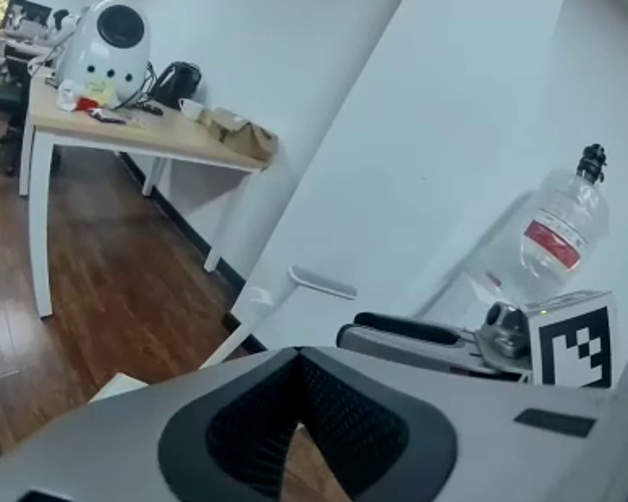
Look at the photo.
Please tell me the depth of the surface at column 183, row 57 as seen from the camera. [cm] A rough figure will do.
That's 133 centimetres.

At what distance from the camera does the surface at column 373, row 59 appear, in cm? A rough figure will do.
I'd say 68 centimetres.

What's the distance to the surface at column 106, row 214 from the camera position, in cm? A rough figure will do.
121 centimetres, roughly.

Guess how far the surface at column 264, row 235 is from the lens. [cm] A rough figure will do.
Approximately 127 centimetres.

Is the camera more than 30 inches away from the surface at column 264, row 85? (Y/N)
Y

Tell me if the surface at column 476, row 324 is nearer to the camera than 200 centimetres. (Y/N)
Y

